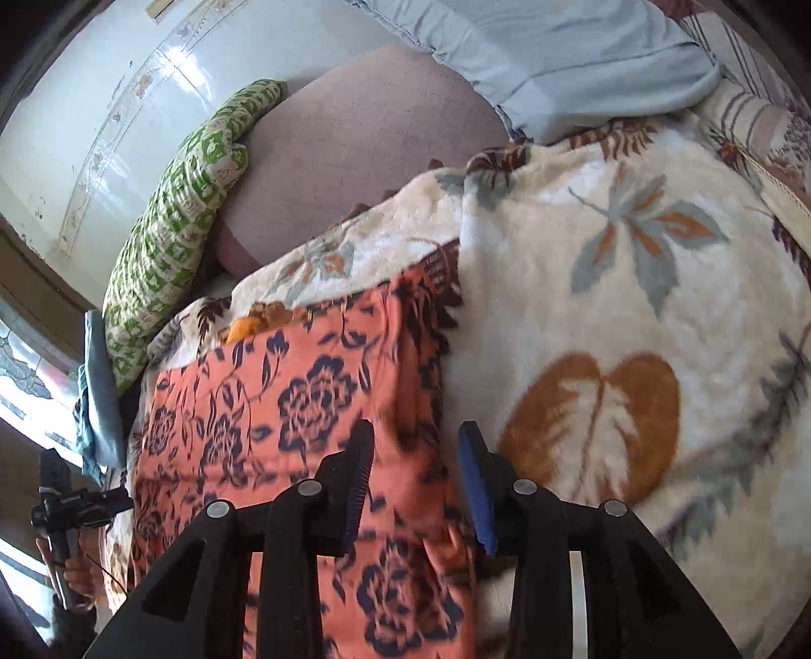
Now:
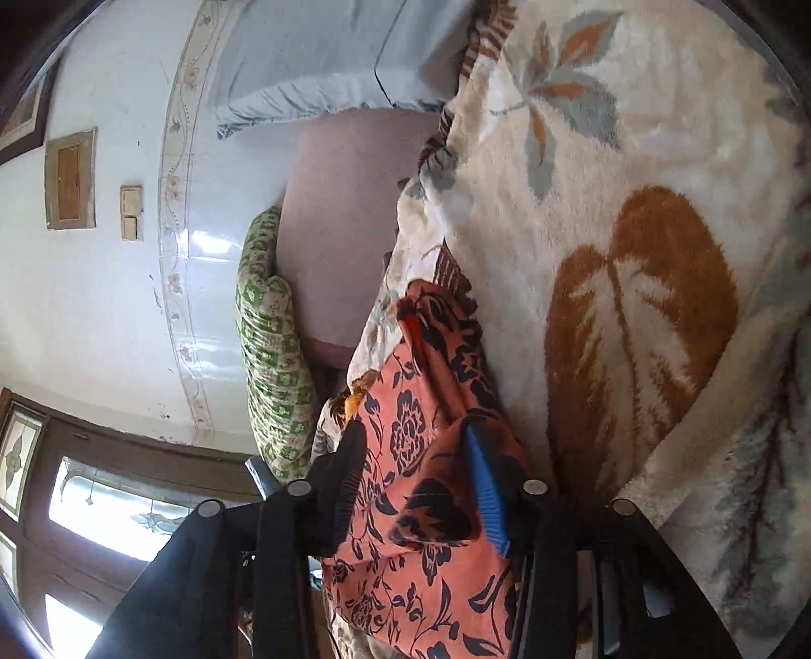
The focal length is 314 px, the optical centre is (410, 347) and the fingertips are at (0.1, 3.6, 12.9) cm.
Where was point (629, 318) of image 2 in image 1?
[597, 429]
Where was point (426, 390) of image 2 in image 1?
[391, 380]
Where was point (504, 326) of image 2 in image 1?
[479, 363]
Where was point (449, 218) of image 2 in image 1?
[477, 237]
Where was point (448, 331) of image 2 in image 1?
[425, 333]
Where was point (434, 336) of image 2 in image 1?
[417, 331]
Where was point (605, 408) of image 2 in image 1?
[551, 481]
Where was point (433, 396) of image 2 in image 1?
[394, 390]
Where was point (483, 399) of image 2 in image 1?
[435, 416]
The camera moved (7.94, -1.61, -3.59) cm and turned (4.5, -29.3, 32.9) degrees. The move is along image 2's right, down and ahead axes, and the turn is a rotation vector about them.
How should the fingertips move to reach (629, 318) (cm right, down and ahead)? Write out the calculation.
Match in image 1: (597, 429)
Lens distortion: too large to triangulate
Depth ~ 11.1 cm
Right of the camera ~ 9.5 cm
Down from the camera ~ -1.2 cm
From the fingertips = (right, down, depth) - fingertips = (9.5, -1.2, 11.1) - (0.1, 3.6, 12.9) = (9.4, -4.8, -1.8) cm
Would closing now pinch that exact spot? no
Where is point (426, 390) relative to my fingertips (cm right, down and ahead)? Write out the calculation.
Match in image 1: (391, 380)
Lens distortion: small
Corrected for the turn = (391, 380) rotated by (-4.5, 29.3, -32.9) degrees = (586, 366)
Parallax in x = 586 - 426 = 160 px
Pixels from centre = 586 - 410 = 176 px
Depth = (focal length * move right - pixels from centre * move ahead) / parallax = (314 * 7.94 - 176 * (-3.59)) / 160 = (2493.16 - (-631.84)) / 160 = 3125 / 160 = 19.5 cm
Right of the camera = (x - centre x) * depth / focal length = (426 - 410) * 19.5 / 314 = 1.0 cm
Down from the camera = (y - centre y) * depth / focal length = (390 - 347) * 19.5 / 314 = 2.7 cm
From the fingertips = (right, down, depth) - fingertips = (1.0, 2.7, 19.5) - (0.1, 3.6, 12.9) = (0.9, -0.9, 6.6) cm
Would closing now pinch that exact spot? no
